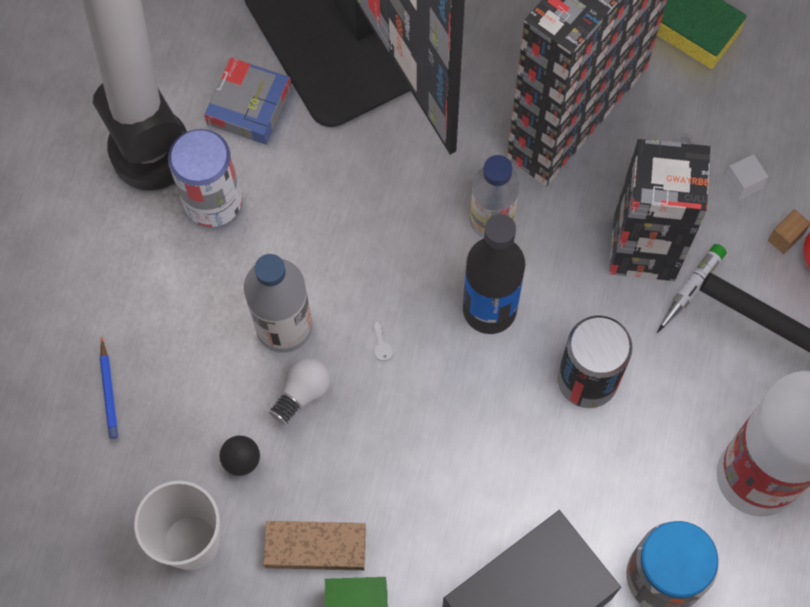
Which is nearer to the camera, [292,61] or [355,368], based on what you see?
[355,368]

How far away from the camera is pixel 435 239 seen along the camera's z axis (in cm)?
173.1

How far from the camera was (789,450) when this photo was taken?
1402 mm

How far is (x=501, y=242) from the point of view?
1480 mm

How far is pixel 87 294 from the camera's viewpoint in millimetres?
1712

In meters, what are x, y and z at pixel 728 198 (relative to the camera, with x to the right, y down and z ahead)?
(0.364, -0.118, 1.745)

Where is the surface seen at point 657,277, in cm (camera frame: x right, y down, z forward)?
(27.8, -2.9, 170.4)

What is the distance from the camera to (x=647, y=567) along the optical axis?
4.927 feet

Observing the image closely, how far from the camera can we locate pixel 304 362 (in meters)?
1.640

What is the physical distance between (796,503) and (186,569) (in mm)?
641

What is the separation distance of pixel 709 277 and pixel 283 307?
0.434m

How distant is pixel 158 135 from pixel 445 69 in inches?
14.28

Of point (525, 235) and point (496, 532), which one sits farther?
point (525, 235)

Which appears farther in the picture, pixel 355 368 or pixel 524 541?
pixel 355 368

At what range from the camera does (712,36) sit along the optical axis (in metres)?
1.773

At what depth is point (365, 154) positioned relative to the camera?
5.795 feet

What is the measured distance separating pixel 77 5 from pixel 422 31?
55.3 cm
